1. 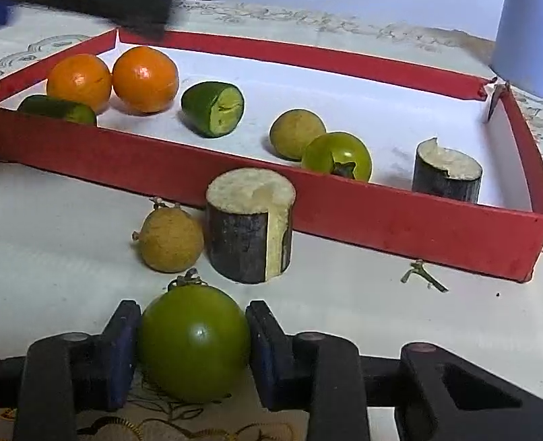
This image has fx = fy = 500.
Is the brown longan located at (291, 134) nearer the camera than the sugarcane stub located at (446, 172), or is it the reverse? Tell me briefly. Looks like the sugarcane stub.
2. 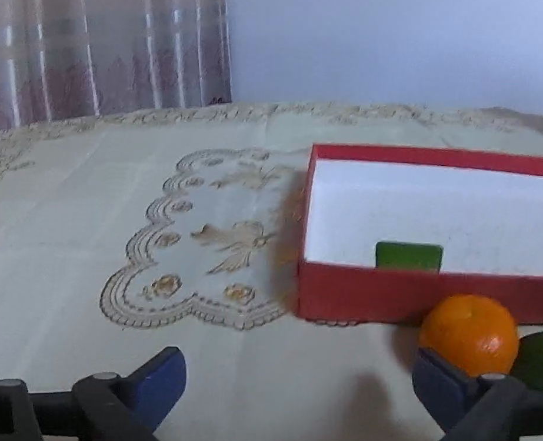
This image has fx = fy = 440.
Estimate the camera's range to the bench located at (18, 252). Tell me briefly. The bench located at (18, 252) sits about 29.0 cm away.
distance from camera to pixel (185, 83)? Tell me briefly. Estimated at 127.5 cm.
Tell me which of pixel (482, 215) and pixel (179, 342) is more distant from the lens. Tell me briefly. My answer is pixel (482, 215).
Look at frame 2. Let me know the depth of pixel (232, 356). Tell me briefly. 19.8 cm or so.
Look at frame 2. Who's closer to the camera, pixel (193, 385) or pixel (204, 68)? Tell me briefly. Pixel (193, 385) is nearer the lens.
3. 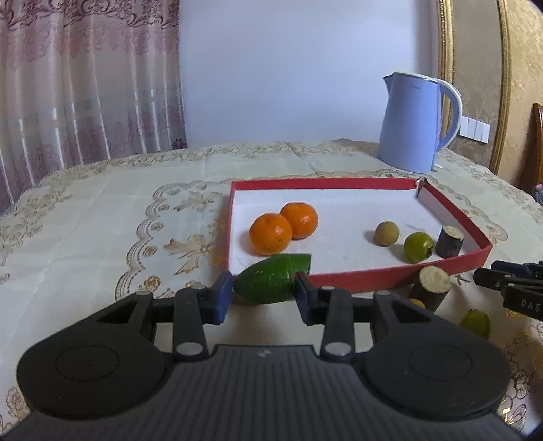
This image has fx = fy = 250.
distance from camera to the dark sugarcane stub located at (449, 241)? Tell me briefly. I'd say 23.9 cm.
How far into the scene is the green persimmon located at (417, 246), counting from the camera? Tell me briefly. Estimated at 23.7 cm.
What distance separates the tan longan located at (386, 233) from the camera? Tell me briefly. Roughly 26.7 cm.
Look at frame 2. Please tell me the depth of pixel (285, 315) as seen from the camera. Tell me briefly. About 22.3 cm from the camera.
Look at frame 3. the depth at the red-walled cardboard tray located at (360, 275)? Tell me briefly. Close to 19.8 cm.
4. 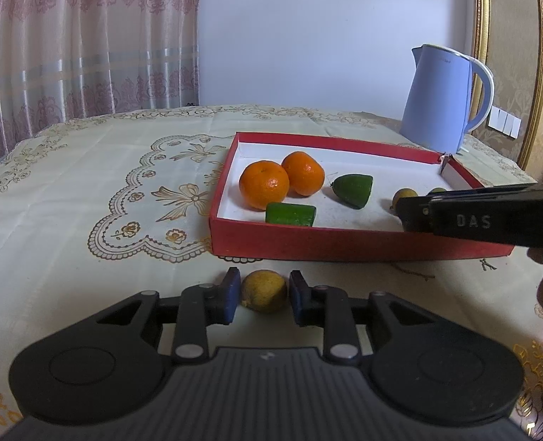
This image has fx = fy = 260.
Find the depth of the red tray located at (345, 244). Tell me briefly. It's 17.9 cm away.
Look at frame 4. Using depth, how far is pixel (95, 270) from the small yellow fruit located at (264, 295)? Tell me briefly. About 13.0 cm, straight-line.
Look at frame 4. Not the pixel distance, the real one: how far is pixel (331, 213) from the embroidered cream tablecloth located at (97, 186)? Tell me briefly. Close to 26.1 cm.
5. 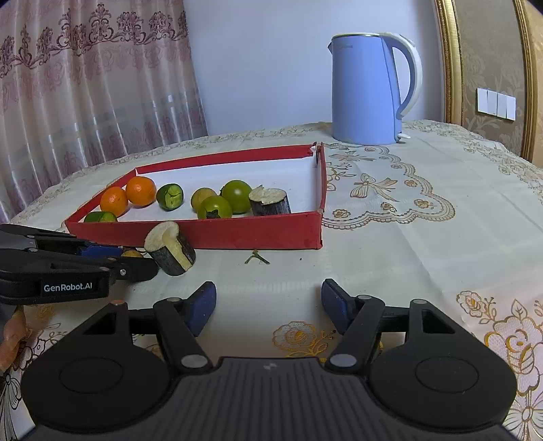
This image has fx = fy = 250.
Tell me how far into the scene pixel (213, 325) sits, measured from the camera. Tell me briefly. That's 15.3 cm.
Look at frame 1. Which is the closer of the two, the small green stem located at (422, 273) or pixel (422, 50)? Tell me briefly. That would be the small green stem located at (422, 273).
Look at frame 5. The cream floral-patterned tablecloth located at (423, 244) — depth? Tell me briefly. About 19.0 cm.
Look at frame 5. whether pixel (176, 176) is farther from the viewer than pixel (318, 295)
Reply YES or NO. YES
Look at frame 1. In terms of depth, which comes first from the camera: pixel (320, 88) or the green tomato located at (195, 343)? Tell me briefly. The green tomato located at (195, 343), it seems.
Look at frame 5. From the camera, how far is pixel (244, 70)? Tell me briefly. 109.3 cm or so.
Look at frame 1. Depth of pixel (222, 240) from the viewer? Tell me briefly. About 19.2 cm.
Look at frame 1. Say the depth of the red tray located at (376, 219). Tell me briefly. 21.3 cm or so.
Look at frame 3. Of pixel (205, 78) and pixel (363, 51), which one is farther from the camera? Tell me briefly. Looks like pixel (205, 78).
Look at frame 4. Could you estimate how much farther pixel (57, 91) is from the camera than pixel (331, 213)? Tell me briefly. Around 29.6 cm deeper.
